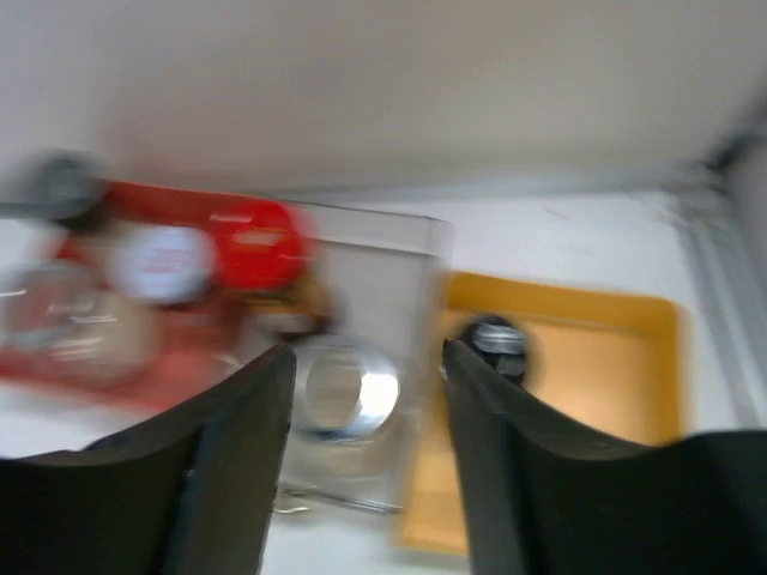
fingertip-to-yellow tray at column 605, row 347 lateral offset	right 19 cm
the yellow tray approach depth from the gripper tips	13 cm
